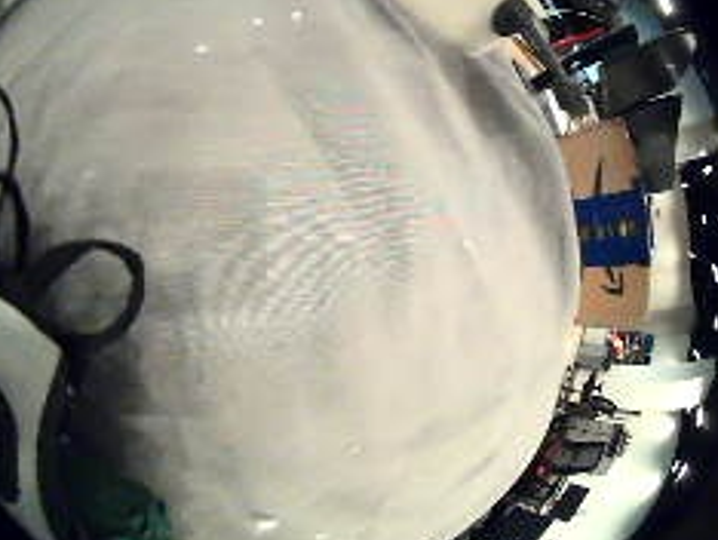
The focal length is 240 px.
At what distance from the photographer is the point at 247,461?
0.098 meters

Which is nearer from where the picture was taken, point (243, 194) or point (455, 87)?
point (243, 194)

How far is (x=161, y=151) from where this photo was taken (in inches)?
3.46

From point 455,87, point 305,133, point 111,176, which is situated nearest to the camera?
point 111,176

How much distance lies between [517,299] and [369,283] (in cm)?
21.8

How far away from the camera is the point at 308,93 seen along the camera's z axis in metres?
0.143

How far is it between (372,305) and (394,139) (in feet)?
0.455

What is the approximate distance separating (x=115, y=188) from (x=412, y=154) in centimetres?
21.7

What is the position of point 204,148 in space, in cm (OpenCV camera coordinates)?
(-8.3, -6.7, 10.2)

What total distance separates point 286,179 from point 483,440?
0.301 meters

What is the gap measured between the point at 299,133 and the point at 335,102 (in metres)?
0.050

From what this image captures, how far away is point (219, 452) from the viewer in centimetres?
9.1

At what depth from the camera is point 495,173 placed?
282mm

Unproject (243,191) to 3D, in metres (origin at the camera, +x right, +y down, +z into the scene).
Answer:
(-0.061, -0.042, 0.113)

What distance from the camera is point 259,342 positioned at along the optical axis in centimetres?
11.2

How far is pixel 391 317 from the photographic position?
16.2cm

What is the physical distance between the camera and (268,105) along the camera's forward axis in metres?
0.125

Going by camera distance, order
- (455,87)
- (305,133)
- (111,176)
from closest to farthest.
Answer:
(111,176) < (305,133) < (455,87)

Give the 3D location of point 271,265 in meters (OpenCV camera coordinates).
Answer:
(-0.046, -0.002, 0.120)

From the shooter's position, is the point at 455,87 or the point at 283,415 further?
the point at 455,87

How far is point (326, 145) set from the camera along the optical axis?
146 mm

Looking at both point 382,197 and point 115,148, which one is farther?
point 382,197

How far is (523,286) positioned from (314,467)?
30.2cm
